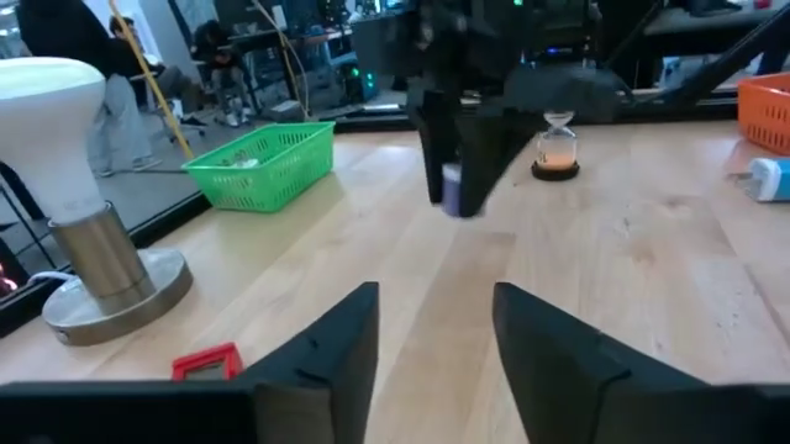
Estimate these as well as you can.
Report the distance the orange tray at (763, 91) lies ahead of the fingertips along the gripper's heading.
0.289 m.
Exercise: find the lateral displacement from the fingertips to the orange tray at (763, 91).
Right 0.325 m.
